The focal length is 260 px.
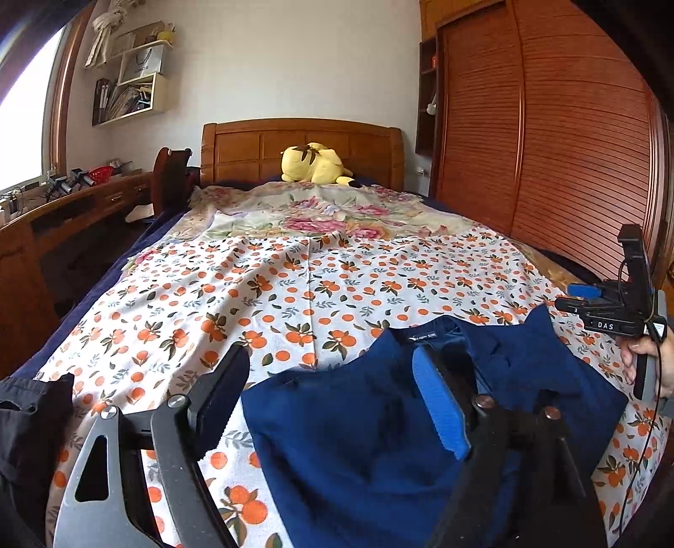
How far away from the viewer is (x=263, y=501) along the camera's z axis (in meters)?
0.161

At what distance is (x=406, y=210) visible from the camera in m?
1.203

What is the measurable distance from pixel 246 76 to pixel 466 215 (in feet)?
5.716

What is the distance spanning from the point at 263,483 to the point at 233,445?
0.052 meters

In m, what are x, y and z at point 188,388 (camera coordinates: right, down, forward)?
(-0.173, 0.128, 0.263)

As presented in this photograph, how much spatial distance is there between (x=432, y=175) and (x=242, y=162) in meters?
1.262

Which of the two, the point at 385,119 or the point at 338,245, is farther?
the point at 385,119

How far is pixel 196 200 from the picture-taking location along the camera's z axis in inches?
45.65

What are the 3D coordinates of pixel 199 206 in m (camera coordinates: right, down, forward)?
(-0.635, -0.373, 1.107)

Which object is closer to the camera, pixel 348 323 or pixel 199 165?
pixel 348 323

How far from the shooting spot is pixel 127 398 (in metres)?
0.225

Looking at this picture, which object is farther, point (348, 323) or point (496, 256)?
point (496, 256)

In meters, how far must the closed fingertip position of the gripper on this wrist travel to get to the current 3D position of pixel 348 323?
0.292

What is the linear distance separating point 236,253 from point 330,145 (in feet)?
4.375

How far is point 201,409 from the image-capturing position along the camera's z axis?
0.224ft

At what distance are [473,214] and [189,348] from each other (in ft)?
4.721

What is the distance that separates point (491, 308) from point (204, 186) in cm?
170.2

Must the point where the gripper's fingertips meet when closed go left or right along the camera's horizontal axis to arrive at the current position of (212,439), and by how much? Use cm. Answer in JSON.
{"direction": "left", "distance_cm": 3.9}

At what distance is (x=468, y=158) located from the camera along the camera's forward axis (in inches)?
47.26

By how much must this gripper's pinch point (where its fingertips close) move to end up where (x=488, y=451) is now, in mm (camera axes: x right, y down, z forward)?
(43, 11, -81)

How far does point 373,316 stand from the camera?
44.1 centimetres

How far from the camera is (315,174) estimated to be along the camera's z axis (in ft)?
4.784

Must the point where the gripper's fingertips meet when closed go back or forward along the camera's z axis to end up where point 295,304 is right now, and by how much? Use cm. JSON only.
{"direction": "forward", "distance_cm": 32.8}

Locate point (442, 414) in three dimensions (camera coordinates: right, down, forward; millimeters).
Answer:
(40, 46, 77)

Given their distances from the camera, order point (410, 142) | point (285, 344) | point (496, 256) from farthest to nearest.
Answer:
point (410, 142), point (496, 256), point (285, 344)

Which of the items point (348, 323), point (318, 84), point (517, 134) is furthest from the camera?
point (318, 84)

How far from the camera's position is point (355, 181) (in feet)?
4.762
